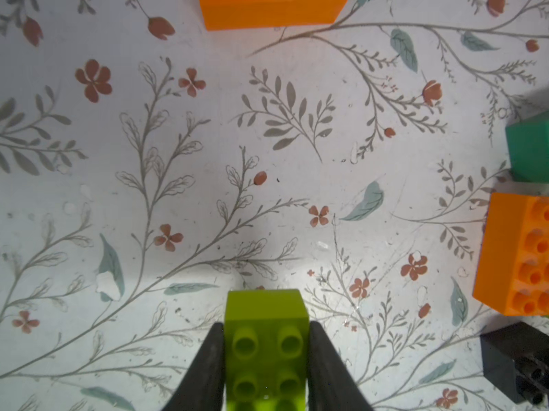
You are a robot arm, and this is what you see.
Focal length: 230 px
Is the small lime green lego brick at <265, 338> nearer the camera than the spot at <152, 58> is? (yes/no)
yes
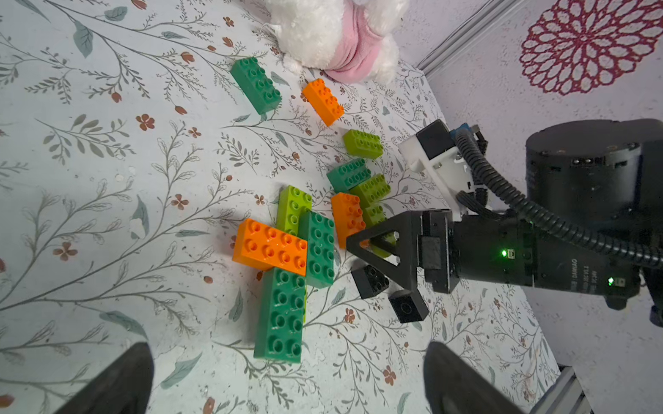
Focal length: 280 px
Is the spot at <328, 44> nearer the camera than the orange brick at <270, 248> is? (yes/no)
no
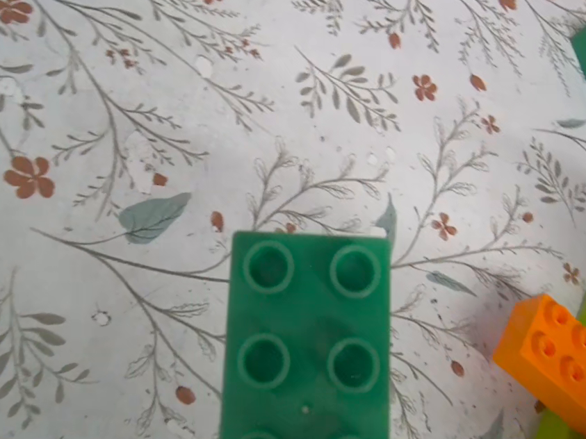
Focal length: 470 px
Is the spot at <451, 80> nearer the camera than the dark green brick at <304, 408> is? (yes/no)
no
